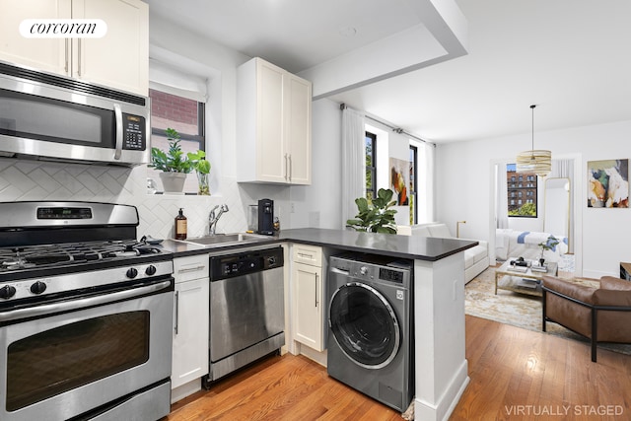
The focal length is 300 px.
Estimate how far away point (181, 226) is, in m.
2.355
